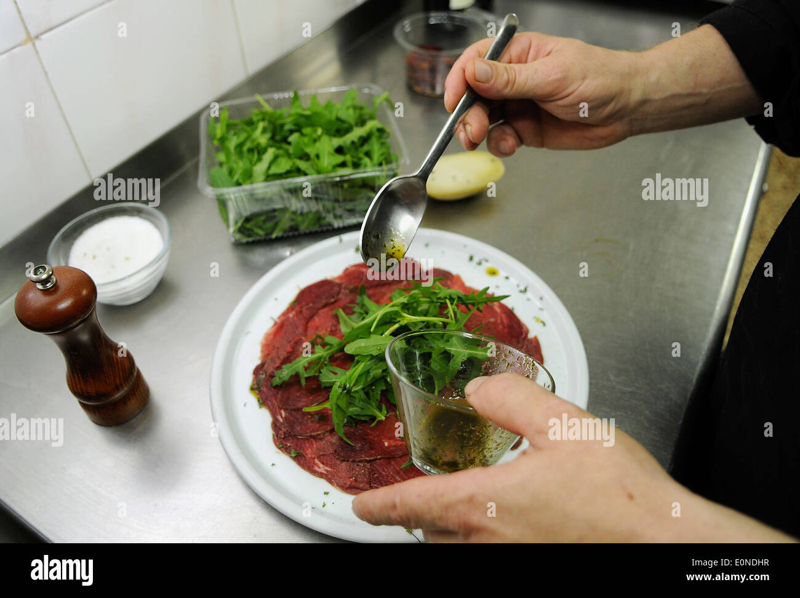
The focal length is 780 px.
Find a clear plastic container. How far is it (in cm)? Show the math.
Location: (298, 191)
Edges: (216, 202), (404, 148)
Size in pixels = √((404 - 216)² + (202 - 148)²) = 196 px
Real size ≈ 16.5 cm
Distance = focal length · real size / size in pixels = 780 · 16.5 / 196 = 65.7 cm
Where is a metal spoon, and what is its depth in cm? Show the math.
Location: (410, 188)
Edges: (367, 262), (516, 15)
Size in pixels = √((516 - 367)² + (262 - 15)²) = 288 px
Real size ≈ 21.1 cm
Distance = focal length · real size / size in pixels = 780 · 21.1 / 288 = 57.1 cm
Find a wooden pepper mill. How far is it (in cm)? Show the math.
Location: (82, 342)
Edges: (34, 267), (128, 419)
Size in pixels = √((128 - 34)² + (419 - 267)²) = 179 px
Real size ≈ 11.5 cm
Distance = focal length · real size / size in pixels = 780 · 11.5 / 179 = 50.1 cm
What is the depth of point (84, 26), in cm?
61.9
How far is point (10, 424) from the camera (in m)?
0.558
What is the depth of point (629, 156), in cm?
78.1
